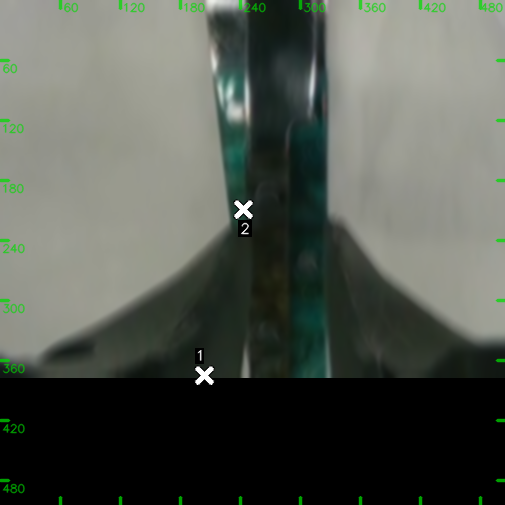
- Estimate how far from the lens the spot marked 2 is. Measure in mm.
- about 176 millimetres
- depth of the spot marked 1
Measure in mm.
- about 92 millimetres
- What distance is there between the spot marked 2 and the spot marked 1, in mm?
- about 87 millimetres
